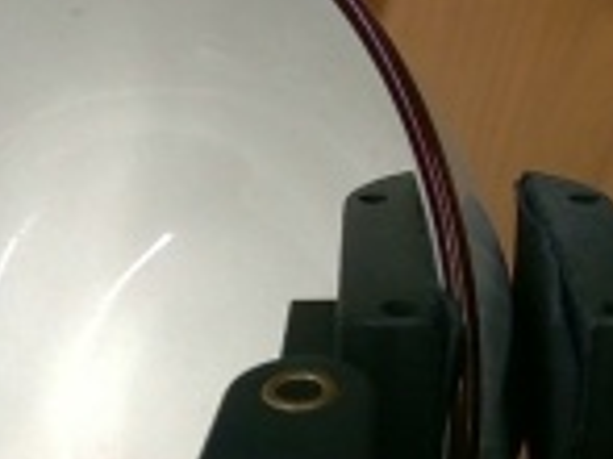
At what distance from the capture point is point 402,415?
82 mm

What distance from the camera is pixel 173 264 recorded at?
0.169 m

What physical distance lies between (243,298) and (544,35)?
0.147 m

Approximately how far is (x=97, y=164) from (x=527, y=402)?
3.95 inches

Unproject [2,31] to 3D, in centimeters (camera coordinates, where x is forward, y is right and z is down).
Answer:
(15.9, -5.0, -3.2)

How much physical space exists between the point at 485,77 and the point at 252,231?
130mm

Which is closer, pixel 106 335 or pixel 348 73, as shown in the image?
pixel 348 73

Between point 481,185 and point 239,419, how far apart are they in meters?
0.190

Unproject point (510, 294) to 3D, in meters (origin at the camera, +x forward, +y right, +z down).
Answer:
(0.110, 0.025, 0.008)

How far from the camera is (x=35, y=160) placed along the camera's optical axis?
17.2cm

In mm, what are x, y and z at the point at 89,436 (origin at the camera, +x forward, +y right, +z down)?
(174, -40, 39)

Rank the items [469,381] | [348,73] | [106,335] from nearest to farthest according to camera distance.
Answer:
[469,381]
[348,73]
[106,335]

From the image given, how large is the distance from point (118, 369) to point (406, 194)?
86mm

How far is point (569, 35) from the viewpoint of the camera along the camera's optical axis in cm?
26.2

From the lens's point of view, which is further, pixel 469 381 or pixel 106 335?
pixel 106 335

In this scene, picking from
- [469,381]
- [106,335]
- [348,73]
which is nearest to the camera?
[469,381]

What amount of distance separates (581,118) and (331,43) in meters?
0.143

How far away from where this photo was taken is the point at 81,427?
175 mm

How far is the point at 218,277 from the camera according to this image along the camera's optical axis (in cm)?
16.6

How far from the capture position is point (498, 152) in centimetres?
25.9

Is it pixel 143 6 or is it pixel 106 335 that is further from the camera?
pixel 106 335

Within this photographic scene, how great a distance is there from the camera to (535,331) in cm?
9.8

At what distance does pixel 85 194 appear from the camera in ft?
0.567
